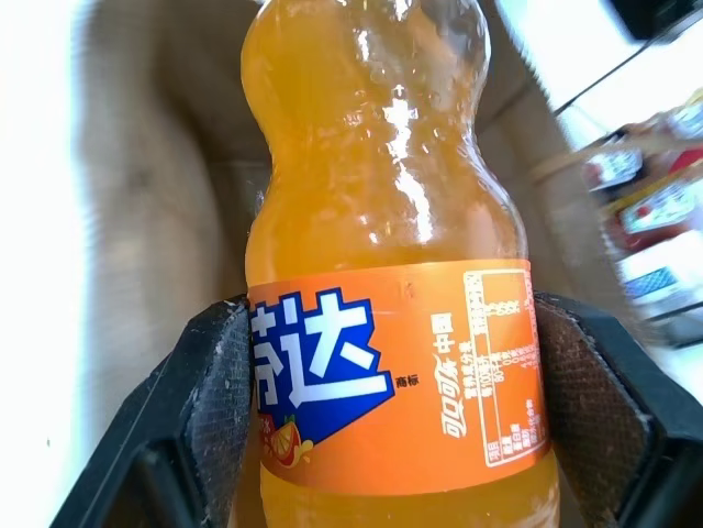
<question>Quick one: depth of the orange label at (394, 374)? (in cm)</question>
<answer>7.0 cm</answer>
<question>What is the distance between the camera and the surface at (519, 277)? (in cm)</question>
<answer>8.0 cm</answer>
<question>how about the surface at (366, 141), is it farther than 5 cm from the camera</question>
<answer>Yes</answer>
<question>The surface at (135, 393) and the surface at (449, 279): distance? (in cm)</question>
<answer>5.3 cm</answer>
<question>Find the distance between the surface at (602, 320) and the camera. (in cm)</question>
<answer>7.6 cm</answer>
<question>What's the distance from my viewpoint to the surface at (449, 279)? (in cm)</question>
<answer>7.3 cm</answer>
<question>Distance of the surface at (135, 393) from the lens? (in cm)</question>
<answer>6.5 cm</answer>
